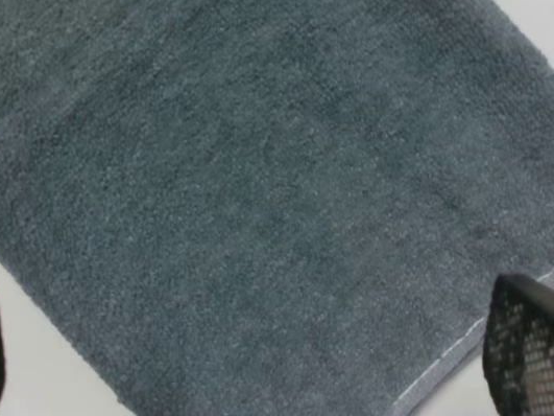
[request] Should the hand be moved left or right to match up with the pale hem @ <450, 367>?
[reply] right
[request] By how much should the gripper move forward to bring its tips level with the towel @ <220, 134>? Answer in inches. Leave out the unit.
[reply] 3.4
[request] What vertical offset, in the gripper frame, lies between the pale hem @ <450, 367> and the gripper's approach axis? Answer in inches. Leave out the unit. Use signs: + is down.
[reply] 2.3
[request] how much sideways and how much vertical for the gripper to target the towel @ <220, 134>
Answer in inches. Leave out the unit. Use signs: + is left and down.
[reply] [0.0, -0.3]
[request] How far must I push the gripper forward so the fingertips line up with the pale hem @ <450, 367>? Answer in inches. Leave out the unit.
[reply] 2.2
